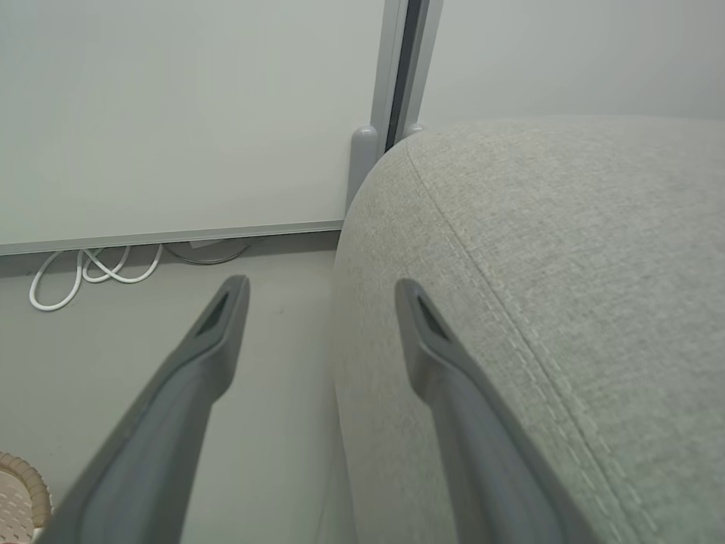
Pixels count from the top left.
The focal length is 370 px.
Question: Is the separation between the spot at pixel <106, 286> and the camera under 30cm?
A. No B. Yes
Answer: A

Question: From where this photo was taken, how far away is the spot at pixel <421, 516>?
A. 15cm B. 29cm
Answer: A

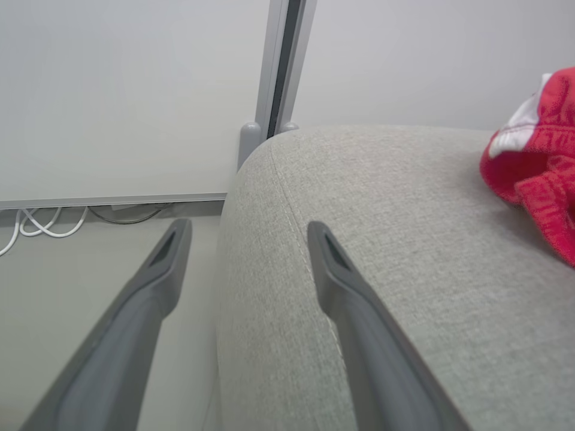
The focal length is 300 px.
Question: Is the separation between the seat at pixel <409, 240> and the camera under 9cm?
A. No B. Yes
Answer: A

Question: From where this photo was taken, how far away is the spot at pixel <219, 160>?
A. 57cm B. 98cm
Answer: A

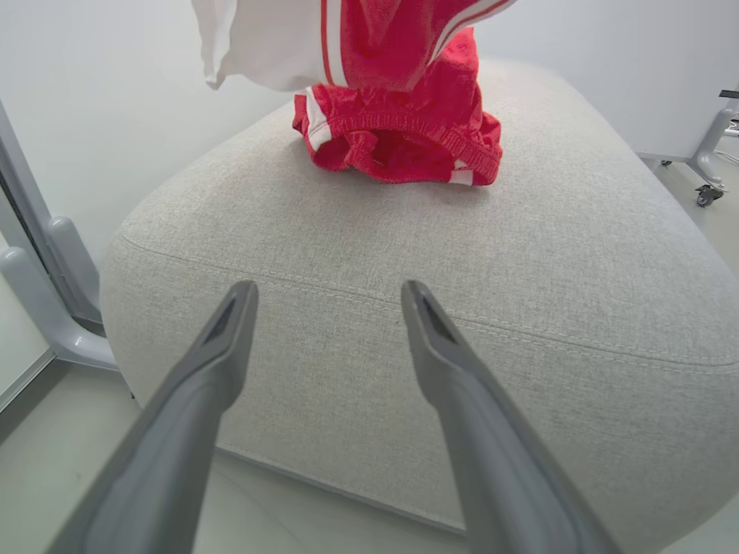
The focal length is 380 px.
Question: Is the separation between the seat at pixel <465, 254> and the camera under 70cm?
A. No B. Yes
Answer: B

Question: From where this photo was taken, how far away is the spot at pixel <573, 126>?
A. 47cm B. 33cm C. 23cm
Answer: A

